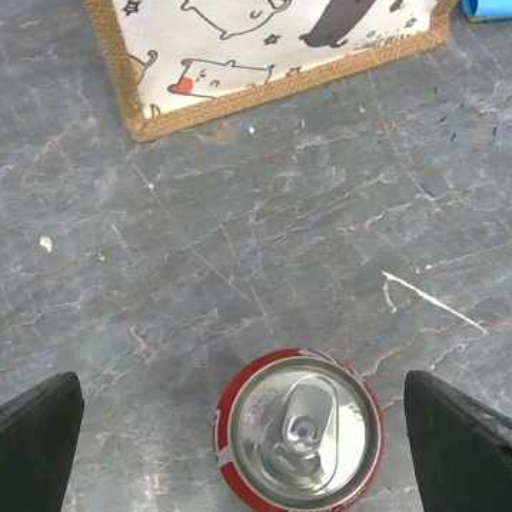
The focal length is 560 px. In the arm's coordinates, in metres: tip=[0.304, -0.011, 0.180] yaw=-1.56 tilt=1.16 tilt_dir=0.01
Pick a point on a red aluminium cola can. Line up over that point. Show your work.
Red aluminium cola can: pixel (299, 419)
Spot straight below the gripper: (242, 407)
Offset right in the picture ≈ 0.020 m
Offset up in the picture ≈ -0.004 m
Picture right, in the arm's axes = (cos(yaw), sin(yaw)) = (cos(-1.56), sin(-1.56)) = (0.011, -1.000)
Picture up, in the arm's axes = (-sin(yaw), cos(yaw)) = (1.000, 0.011)
Move = offset right · picture right + offset up · picture up = 0.020 · (0.011, -1.000) + (-0.004) · (1.000, 0.011) = (-0.004, -0.020) m
Goal = tip + move = (0.304, -0.011) + (-0.004, -0.020) = (0.300, -0.031) m
Distance to move = √((-0.004)² + (-0.020)²) = 0.02040 m
Lined up already (within 0.02 m)? 0.02040 ≥ 0.02, so no
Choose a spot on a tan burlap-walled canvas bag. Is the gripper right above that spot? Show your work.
Tan burlap-walled canvas bag: pixel (200, 45)
Spot straight below the gripper: (242, 407)
Offset right in the picture ≈ -0.022 m
Offset up in the picture ≈ 0.200 m
Picture right, in the arm's axes = (cos(yaw), sin(yaw)) = (cos(-1.56), sin(-1.56)) = (0.011, -1.000)
Picture up, in the arm's axes = (-sin(yaw), cos(yaw)) = (1.000, 0.011)
Move = offset right · picture right + offset up · picture up = -0.022 · (0.011, -1.000) + 0.200 · (1.000, 0.011) = (0.200, 0.024) m
Goal = tip + move = (0.304, -0.011) + (0.200, 0.024) = (0.504, 0.013) m
Distance to move = √(0.200² + 0.024²) = 0.201 m
Lined up (within 0.02 m)? 0.201 ≥ 0.02, so no
